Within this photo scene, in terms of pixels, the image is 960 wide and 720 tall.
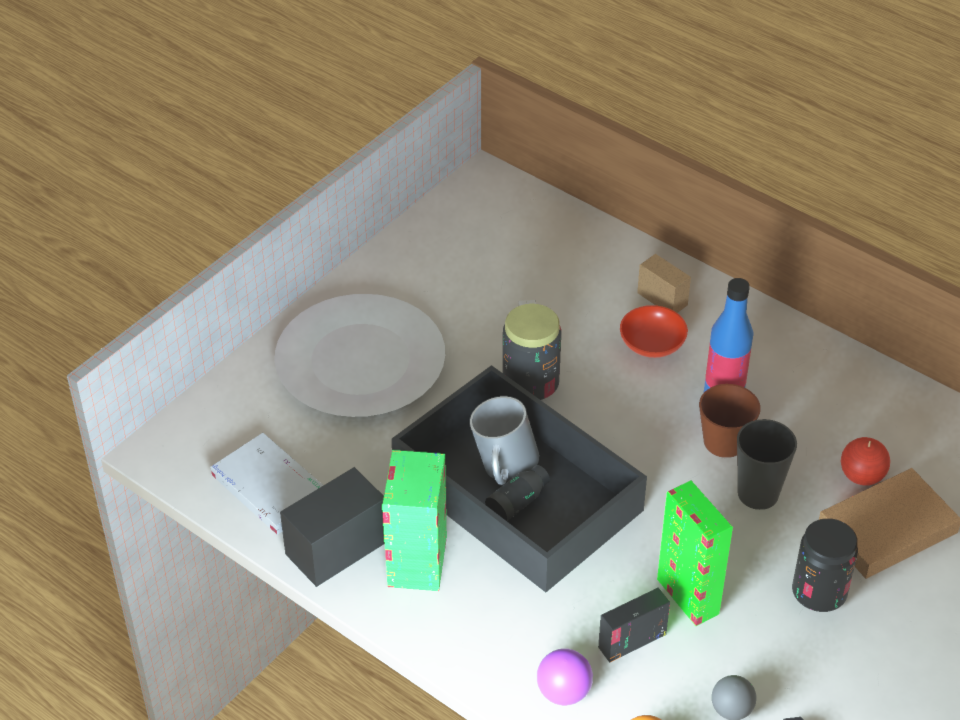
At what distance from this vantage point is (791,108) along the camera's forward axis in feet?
14.748

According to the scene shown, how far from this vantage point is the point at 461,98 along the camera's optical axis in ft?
9.850

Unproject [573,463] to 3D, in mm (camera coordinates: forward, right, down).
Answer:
(2643, 134, 148)

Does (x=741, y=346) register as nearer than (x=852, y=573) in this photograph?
No

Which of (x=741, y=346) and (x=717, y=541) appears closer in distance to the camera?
(x=717, y=541)

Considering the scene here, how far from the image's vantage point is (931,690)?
93.75 inches

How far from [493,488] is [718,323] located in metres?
0.396

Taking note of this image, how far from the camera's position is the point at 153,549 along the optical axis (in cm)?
288.0

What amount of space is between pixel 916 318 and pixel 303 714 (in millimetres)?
1324

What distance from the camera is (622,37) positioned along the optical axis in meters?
4.695

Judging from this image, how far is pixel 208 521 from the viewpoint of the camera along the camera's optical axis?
257.5 centimetres

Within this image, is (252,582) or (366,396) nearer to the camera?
(366,396)

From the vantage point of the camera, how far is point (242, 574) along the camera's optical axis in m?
3.144

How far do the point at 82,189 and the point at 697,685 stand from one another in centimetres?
239.8

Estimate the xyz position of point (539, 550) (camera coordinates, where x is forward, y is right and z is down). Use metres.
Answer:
(2.445, 0.079, 0.253)

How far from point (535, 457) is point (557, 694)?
40.4 centimetres

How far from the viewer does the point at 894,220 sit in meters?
4.213
